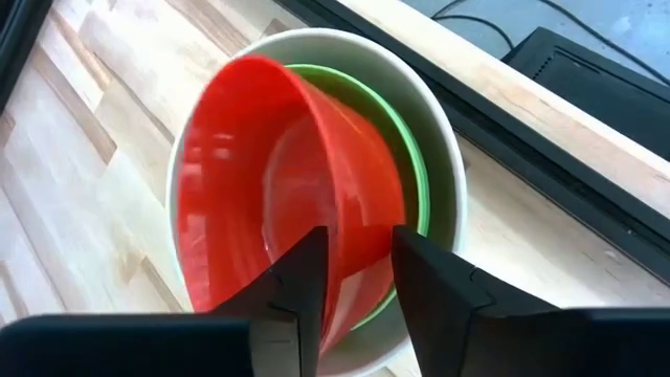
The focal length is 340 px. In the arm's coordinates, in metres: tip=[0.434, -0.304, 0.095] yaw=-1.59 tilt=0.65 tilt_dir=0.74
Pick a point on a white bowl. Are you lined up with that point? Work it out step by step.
White bowl: at (445, 157)
Where the gripper would land if it went straight down: (367, 246)
Error right in the image ≈ 0.021 m
Error up in the image ≈ 0.030 m
Image right, in the arm's axes = (cos(yaw), sin(yaw)) = (cos(-1.59), sin(-1.59)) = (-0.019, -1.000)
Image up, in the arm's axes = (-sin(yaw), cos(yaw)) = (1.000, -0.019)
Move = error right × image right + error up × image up = 0.021 × (-0.019, -1.000) + 0.030 × (1.000, -0.019) = (0.030, -0.022) m
Target = tip + move = (0.434, -0.304) + (0.030, -0.022) = (0.464, -0.326) m
Distance to move = √(0.030² + (-0.022)²) = 0.037 m
Lined up (within 0.02 m)? 0.037 ≥ 0.02, so no
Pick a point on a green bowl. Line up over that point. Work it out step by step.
Green bowl: at (416, 173)
Where the gripper would land if it went straight down: (367, 246)
Error right in the image ≈ 0.009 m
Error up in the image ≈ 0.026 m
Image right, in the arm's axes = (cos(yaw), sin(yaw)) = (cos(-1.59), sin(-1.59)) = (-0.019, -1.000)
Image up, in the arm's axes = (-sin(yaw), cos(yaw)) = (1.000, -0.019)
Move = error right × image right + error up × image up = 0.009 × (-0.019, -1.000) + 0.026 × (1.000, -0.019) = (0.026, -0.009) m
Target = tip + move = (0.434, -0.304) + (0.026, -0.009) = (0.460, -0.313) m
Distance to move = √(0.026² + (-0.009)²) = 0.028 m
Already lined up (within 0.02 m)? 0.028 ≥ 0.02, so no
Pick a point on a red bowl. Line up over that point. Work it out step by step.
Red bowl: at (273, 178)
Where the gripper would land if it went straight down: (367, 246)
Error right in the image ≈ -0.066 m
Error up in the image ≈ 0.030 m
Image right, in the arm's axes = (cos(yaw), sin(yaw)) = (cos(-1.59), sin(-1.59)) = (-0.019, -1.000)
Image up, in the arm's axes = (-sin(yaw), cos(yaw)) = (1.000, -0.019)
Move = error right × image right + error up × image up = -0.066 × (-0.019, -1.000) + 0.030 × (1.000, -0.019) = (0.031, 0.065) m
Target = tip + move = (0.434, -0.304) + (0.031, 0.065) = (0.465, -0.239) m
Distance to move = √(0.031² + 0.065²) = 0.072 m
Already lined up (within 0.02 m)? 0.072 ≥ 0.02, so no
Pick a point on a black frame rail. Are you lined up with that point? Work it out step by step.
Black frame rail: at (535, 156)
Where the gripper would land if it went straight down: (367, 246)
Error right in the image ≈ 0.052 m
Error up in the image ≈ 0.039 m
Image right, in the arm's axes = (cos(yaw), sin(yaw)) = (cos(-1.59), sin(-1.59)) = (-0.019, -1.000)
Image up, in the arm's axes = (-sin(yaw), cos(yaw)) = (1.000, -0.019)
Move = error right × image right + error up × image up = 0.052 × (-0.019, -1.000) + 0.039 × (1.000, -0.019) = (0.038, -0.053) m
Target = tip + move = (0.434, -0.304) + (0.038, -0.053) = (0.472, -0.357) m
Distance to move = √(0.038² + (-0.053)²) = 0.065 m
Lined up (within 0.02 m)? 0.065 ≥ 0.02, so no
